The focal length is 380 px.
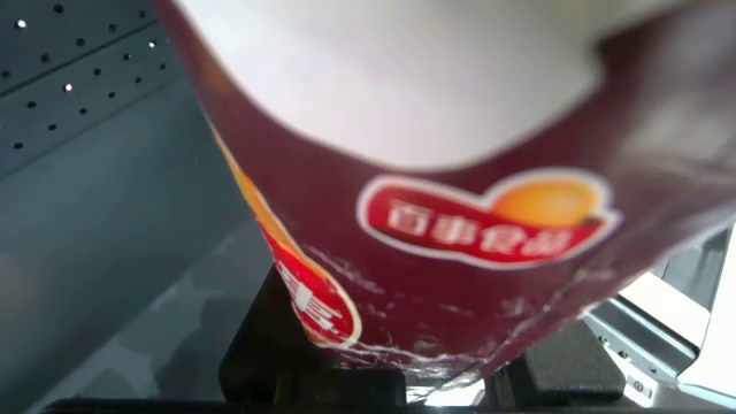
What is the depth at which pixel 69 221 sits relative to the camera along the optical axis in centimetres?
25.6

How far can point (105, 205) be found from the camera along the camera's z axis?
265mm

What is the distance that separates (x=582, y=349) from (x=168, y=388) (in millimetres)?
231

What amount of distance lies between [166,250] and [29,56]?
0.480ft

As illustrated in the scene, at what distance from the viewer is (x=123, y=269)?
24.6cm

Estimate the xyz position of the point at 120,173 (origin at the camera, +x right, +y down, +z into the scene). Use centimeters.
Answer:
(-18.9, -2.7, 28.0)

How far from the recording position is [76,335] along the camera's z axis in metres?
0.223

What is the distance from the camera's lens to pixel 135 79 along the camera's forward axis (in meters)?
0.300

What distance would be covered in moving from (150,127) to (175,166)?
45 mm

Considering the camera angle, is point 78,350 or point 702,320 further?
point 702,320

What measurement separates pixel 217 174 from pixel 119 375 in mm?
149

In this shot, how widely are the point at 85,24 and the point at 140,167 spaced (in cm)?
9.9

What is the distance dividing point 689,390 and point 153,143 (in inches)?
19.24

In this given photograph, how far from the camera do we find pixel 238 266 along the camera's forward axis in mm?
260

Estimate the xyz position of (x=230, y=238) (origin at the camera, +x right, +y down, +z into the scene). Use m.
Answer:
(-0.101, 0.021, 0.269)

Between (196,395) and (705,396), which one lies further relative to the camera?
(705,396)

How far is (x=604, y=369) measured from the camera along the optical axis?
0.214 ft

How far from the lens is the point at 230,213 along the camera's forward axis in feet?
0.914

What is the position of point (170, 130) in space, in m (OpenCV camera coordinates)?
(-0.164, -0.064, 0.306)

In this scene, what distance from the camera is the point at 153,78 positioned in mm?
313
